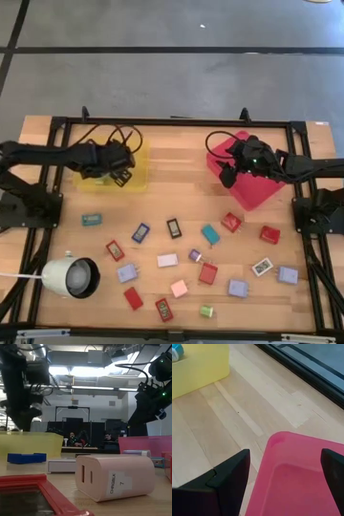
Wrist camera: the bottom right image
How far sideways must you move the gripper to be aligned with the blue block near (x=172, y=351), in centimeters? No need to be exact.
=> left 24 centimeters
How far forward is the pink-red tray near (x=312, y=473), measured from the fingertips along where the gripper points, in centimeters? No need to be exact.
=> about 9 centimeters
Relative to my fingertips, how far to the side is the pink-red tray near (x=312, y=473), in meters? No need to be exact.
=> right 0.05 meters
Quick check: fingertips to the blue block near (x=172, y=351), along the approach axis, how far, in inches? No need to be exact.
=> about 11 inches
